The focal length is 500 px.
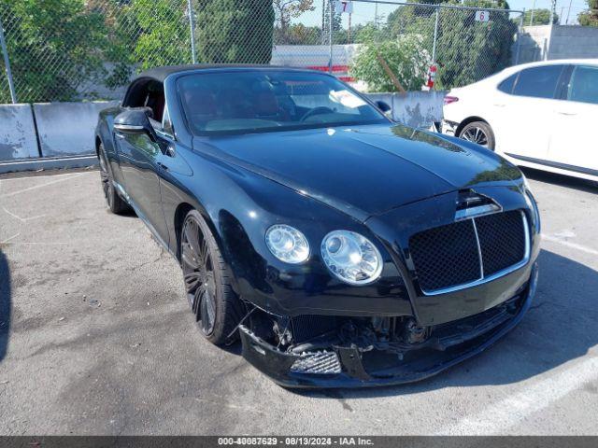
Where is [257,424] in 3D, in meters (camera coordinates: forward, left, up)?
(2.38, 0.20, -0.96)

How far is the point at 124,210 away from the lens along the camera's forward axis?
5547mm

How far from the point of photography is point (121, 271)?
4.14m

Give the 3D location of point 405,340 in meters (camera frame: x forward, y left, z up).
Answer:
(2.43, -0.52, -0.57)

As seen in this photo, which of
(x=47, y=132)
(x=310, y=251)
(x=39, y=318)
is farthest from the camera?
(x=47, y=132)

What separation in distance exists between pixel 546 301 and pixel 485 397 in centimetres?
131

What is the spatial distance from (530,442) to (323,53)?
9952mm

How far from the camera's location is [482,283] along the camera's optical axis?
8.16 feet

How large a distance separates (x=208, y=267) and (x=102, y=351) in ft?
2.79

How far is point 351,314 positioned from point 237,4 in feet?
33.3

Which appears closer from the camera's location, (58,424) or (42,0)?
(58,424)

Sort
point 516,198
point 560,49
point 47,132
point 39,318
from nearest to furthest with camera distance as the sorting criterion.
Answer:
1. point 516,198
2. point 39,318
3. point 47,132
4. point 560,49

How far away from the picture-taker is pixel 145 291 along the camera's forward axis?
377cm

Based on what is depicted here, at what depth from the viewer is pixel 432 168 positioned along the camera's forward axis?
9.20 feet

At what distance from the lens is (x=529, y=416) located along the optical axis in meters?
2.41

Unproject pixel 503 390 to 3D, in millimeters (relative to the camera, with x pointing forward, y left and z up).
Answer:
(2598, -1071, -875)

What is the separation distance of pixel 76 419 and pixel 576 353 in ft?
9.11

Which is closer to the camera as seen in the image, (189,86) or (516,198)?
(516,198)

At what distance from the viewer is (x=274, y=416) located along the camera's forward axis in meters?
2.42

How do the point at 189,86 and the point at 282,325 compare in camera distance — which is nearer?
the point at 282,325

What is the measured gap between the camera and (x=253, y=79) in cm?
389

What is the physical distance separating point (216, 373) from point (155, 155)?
5.31ft

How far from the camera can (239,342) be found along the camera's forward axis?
118 inches
